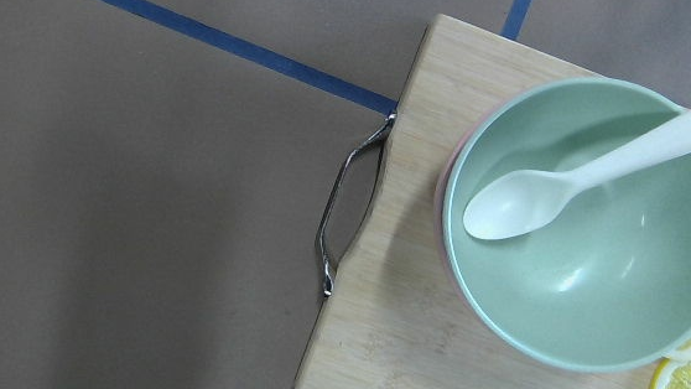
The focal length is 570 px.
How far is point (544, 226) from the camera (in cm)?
31.8
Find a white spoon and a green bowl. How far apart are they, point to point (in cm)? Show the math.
White spoon: pixel (524, 198), depth ≈ 29.9 cm
Green bowl: pixel (587, 294), depth ≈ 30.4 cm
Difference in the image plane ≈ 6.2 cm
Depth difference = 30.4 − 29.9 = 0.5 cm
Distance = √(difference in the image plane² + depth difference²) = √(6.2² + 0.5²) = 6.2 cm
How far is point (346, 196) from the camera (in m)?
0.342
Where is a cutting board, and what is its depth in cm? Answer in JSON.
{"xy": [400, 357], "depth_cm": 33.4}
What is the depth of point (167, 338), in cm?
33.9
